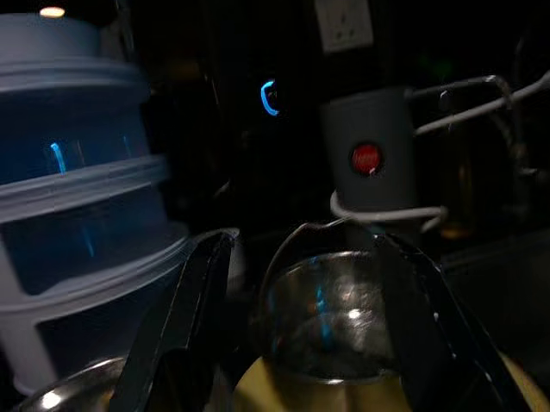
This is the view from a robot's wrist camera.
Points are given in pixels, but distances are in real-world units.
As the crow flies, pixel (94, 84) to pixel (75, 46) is 64 millimetres.
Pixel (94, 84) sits 346 millimetres from the camera.
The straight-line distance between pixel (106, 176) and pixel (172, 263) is 118 millimetres.
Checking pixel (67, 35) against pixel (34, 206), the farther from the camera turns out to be pixel (67, 35).
